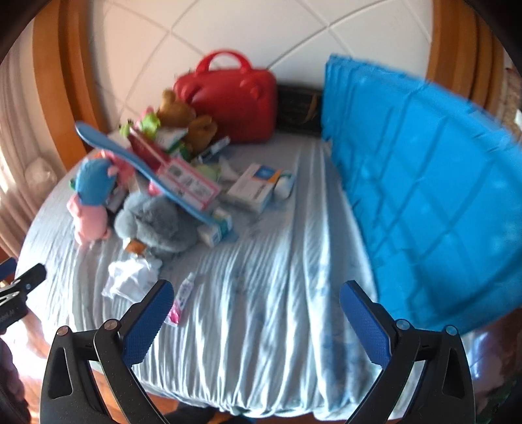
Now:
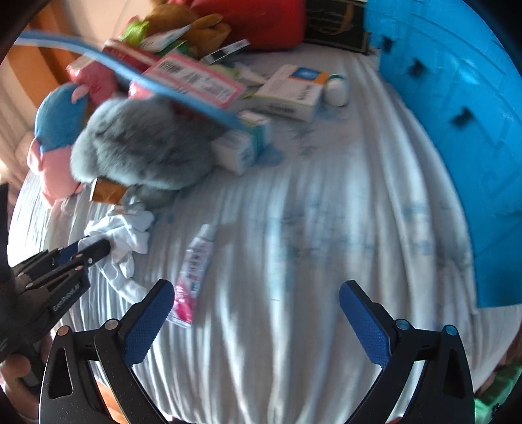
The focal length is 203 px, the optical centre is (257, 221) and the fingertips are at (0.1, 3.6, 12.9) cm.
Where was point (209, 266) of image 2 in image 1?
[190, 295]
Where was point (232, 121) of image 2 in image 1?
[208, 218]
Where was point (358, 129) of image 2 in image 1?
[291, 217]
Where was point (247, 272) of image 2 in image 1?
[210, 300]
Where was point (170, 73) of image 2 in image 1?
[174, 177]
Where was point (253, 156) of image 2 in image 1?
[220, 237]
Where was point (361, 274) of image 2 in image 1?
[274, 305]
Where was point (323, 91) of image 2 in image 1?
[273, 188]
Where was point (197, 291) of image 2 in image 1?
[183, 307]
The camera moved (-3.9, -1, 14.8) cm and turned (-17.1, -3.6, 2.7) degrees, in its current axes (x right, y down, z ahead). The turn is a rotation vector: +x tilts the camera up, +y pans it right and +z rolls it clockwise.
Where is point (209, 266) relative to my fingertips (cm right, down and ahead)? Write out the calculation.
Match in image 1: (190, 295)
Lens distortion: too large to triangulate
Depth ≈ 16.2 cm
Right of the camera ≈ -4.0 cm
Down from the camera ≈ 3.7 cm
Offset = (right, down, depth) - fingertips = (-4.0, 3.7, 16.2) - (0.1, 3.6, 12.9) = (-4.1, 0.1, 3.3) cm
Between the fingers? no
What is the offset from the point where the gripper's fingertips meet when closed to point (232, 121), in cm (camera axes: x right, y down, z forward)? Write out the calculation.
Match in image 1: (208, 218)
Lens distortion: too large to triangulate
Depth ≈ 15.3 cm
Right of the camera ≈ -2.1 cm
Down from the camera ≈ -8.4 cm
Offset = (right, down, depth) - fingertips = (-2.1, -8.4, 15.3) - (0.1, 3.6, 12.9) = (-2.2, -12.0, 2.4) cm
Between the fingers? no
